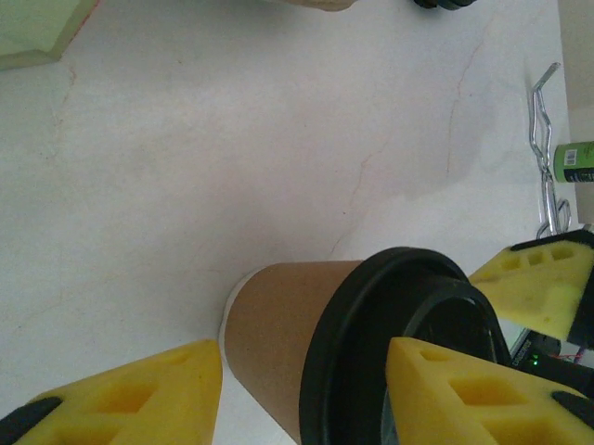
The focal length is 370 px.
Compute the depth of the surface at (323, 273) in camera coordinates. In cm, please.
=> The range from the camera to the surface at (323, 273) is 13.6 centimetres.
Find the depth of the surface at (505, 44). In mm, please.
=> The depth of the surface at (505, 44) is 360 millimetres.
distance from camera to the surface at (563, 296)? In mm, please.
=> The surface at (563, 296) has a depth from the camera of 187 millimetres.
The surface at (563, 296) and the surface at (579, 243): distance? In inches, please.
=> Straight-line distance, the surface at (563, 296) to the surface at (579, 243): 1.1 inches.
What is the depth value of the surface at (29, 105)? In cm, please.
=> The distance from the camera to the surface at (29, 105) is 12.9 centimetres.
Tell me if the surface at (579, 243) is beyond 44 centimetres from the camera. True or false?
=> False.
